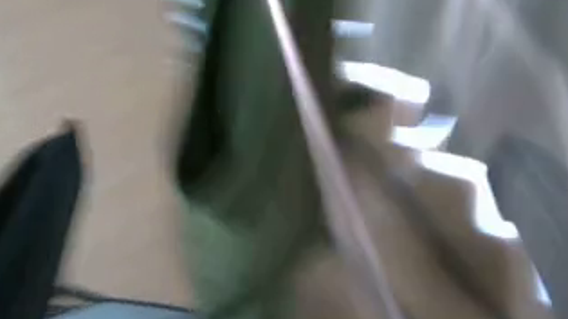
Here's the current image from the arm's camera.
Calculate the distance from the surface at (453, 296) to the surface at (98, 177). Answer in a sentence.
Taking depth into account, the surface at (453, 296) and the surface at (98, 177) are 72.0 cm apart.
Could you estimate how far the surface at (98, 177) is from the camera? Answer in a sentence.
The distance from the camera to the surface at (98, 177) comes out to 117.1 cm.
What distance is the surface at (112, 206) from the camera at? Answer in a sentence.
The surface at (112, 206) appears at a camera distance of 113.4 cm.
